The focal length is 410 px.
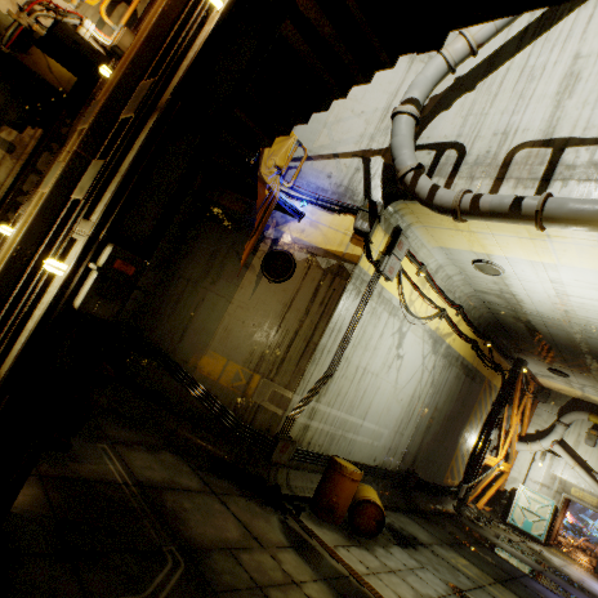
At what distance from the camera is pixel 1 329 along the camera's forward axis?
4380 millimetres

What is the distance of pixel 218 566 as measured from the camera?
5385mm

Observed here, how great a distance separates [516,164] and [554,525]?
64.8ft

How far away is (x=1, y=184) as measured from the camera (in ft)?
25.6

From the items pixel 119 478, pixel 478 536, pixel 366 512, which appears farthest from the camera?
pixel 478 536

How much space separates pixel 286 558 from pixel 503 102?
9.71 m

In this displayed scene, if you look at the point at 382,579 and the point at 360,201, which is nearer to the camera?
the point at 382,579

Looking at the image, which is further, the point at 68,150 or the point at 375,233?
the point at 375,233

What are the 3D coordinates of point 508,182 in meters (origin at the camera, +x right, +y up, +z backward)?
(4.07, 2.26, -7.87)

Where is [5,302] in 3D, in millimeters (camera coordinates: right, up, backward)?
(-3808, -39, -5469)

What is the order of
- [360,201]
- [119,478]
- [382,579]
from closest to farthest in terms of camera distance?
[119,478] < [382,579] < [360,201]

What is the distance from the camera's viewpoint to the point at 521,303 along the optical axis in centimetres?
1216

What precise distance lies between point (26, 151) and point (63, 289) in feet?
19.5

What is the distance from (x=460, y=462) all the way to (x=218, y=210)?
540 inches

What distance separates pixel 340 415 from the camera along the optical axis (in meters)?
10.5

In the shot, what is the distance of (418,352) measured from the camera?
12.4 m

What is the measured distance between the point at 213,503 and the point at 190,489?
0.48 m

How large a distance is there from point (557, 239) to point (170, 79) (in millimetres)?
7520

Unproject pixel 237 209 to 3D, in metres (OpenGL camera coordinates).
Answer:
(-1.51, 2.24, -10.31)

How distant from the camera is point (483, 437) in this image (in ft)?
59.6

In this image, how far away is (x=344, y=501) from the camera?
8.83 meters

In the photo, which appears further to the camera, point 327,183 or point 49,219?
point 327,183

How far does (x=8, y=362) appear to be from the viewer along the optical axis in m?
3.85
